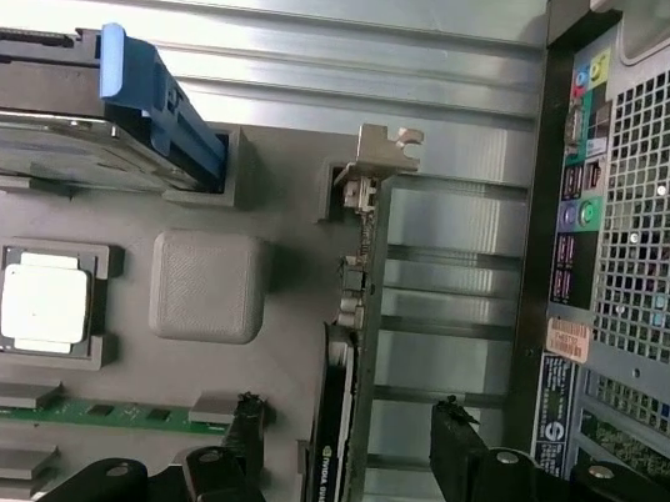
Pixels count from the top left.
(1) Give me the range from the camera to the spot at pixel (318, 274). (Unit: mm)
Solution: Its depth is about 268mm.
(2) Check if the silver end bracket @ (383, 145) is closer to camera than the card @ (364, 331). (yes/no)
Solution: yes
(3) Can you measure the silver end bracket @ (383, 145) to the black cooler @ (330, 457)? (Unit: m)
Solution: Around 0.123m.
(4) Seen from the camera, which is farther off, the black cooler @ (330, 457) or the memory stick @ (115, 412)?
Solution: The more distant is the memory stick.
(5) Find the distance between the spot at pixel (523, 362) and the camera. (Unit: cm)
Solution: I'd say 26.3cm.
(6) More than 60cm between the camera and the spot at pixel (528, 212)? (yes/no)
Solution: no
